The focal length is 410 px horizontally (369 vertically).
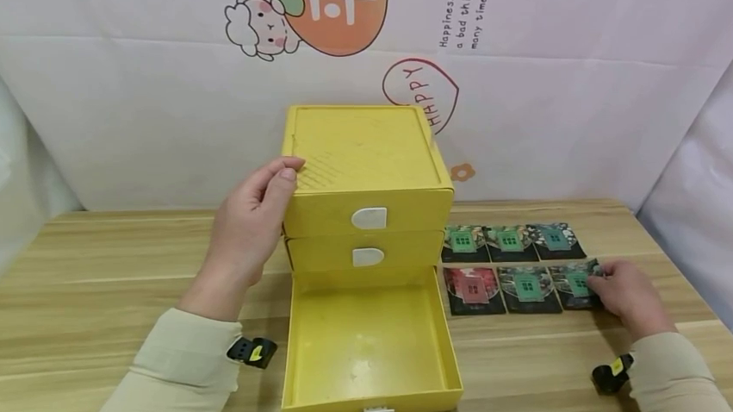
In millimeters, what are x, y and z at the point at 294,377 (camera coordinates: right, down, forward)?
(-83, 221, 482)

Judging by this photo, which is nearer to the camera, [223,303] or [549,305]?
[223,303]

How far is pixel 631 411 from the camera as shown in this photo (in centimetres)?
44.2

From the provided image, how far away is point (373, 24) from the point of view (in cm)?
52.5

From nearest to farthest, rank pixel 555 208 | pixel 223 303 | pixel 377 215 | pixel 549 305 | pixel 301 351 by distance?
pixel 223 303 → pixel 377 215 → pixel 301 351 → pixel 549 305 → pixel 555 208

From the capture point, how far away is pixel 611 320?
0.544 m

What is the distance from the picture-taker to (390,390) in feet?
1.550

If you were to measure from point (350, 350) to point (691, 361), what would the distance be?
14.96 inches

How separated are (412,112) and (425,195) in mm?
183

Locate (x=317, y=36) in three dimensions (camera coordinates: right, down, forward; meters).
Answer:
(-0.060, -0.237, 0.533)

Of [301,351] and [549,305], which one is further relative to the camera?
[549,305]

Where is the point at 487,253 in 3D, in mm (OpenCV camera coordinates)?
(197, 87, 649)

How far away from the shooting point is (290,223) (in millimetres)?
456

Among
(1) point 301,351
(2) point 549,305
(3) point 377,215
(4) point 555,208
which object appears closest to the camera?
(3) point 377,215

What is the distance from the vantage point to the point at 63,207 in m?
0.743

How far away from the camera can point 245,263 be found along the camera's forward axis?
378mm

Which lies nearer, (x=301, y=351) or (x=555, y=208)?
(x=301, y=351)

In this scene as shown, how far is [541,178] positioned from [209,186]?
566mm

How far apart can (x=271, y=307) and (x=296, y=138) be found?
25.4 centimetres

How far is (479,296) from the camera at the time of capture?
1.897 ft

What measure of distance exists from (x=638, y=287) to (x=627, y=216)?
0.954 ft

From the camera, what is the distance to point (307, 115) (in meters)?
0.553

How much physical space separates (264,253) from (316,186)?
0.311 ft
